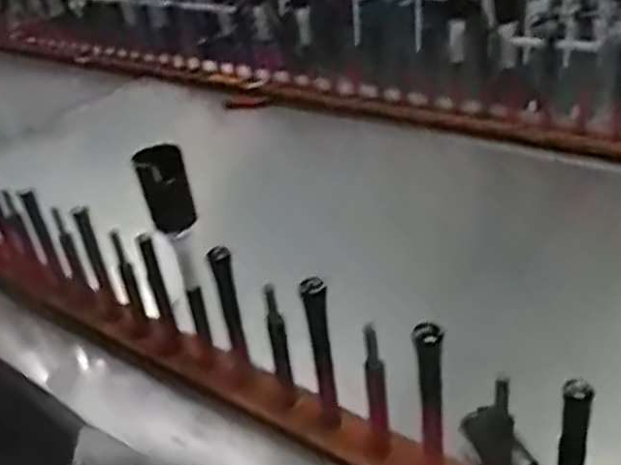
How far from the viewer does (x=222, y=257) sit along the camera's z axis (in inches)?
24.19

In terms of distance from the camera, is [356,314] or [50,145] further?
[50,145]

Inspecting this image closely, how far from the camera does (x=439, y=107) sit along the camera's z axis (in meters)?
1.209

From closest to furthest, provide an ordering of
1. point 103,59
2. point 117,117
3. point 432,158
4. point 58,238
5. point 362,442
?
point 362,442, point 58,238, point 432,158, point 117,117, point 103,59

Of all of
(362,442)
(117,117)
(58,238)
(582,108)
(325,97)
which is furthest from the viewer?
(117,117)

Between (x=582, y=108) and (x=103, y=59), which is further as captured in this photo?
(x=103, y=59)

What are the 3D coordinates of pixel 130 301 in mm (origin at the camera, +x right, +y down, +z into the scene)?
(-194, 75, 781)

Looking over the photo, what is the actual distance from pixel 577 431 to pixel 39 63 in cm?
178.4

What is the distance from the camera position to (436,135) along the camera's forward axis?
4.014ft

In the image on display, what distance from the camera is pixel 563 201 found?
3.798 feet

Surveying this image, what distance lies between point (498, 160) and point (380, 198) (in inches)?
8.38

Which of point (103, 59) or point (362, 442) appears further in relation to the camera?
point (103, 59)

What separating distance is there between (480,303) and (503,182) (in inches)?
8.81

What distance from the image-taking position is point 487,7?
3.637 feet

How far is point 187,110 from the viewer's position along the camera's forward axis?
1.477 meters

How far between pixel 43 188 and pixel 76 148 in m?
0.109

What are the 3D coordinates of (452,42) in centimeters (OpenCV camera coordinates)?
(22.6, -30.3, 114.4)

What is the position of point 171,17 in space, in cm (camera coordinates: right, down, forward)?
(-33.6, -51.9, 175.6)

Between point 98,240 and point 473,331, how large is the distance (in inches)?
29.99

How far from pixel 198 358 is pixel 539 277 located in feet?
2.455

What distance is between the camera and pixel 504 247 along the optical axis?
4.108 feet

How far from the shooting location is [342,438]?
1.995 feet

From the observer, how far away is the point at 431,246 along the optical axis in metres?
1.272
